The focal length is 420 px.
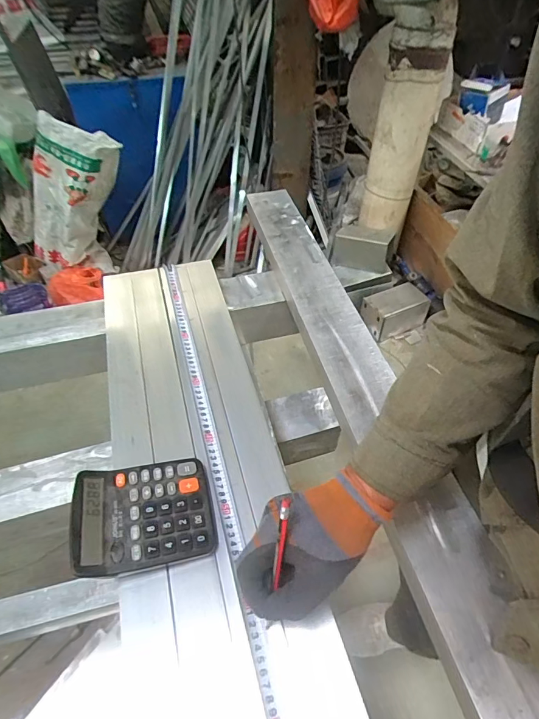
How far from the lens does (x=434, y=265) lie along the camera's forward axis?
178.0cm

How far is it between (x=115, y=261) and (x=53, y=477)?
156.1cm

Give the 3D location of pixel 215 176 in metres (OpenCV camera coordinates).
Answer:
(-0.254, -0.854, 1.975)

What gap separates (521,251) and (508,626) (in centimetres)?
33.8

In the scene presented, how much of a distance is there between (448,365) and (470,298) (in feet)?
0.20

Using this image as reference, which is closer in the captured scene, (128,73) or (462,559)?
(462,559)

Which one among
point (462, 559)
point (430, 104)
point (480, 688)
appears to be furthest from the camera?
point (430, 104)

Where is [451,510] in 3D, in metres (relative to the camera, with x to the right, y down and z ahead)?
(0.215, 0.178, 0.500)

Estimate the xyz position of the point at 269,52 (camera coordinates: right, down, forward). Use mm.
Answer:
(1, -1154, 1589)

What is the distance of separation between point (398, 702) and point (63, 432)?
1.24 meters

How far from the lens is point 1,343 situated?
28.74 inches

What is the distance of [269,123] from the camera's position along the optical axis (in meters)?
1.75

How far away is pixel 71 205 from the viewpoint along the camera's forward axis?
5.356ft

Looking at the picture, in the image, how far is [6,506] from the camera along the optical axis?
2.256 ft

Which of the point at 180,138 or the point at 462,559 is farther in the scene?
the point at 180,138

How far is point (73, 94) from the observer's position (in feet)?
5.42

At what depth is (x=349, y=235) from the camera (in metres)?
1.75

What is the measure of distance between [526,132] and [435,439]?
24.1 centimetres

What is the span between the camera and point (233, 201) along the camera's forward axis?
1.98 m

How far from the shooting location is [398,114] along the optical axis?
1.50 m

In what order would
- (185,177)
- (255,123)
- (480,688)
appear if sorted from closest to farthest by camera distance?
(480,688) → (255,123) → (185,177)

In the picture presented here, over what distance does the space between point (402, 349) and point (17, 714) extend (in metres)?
1.59
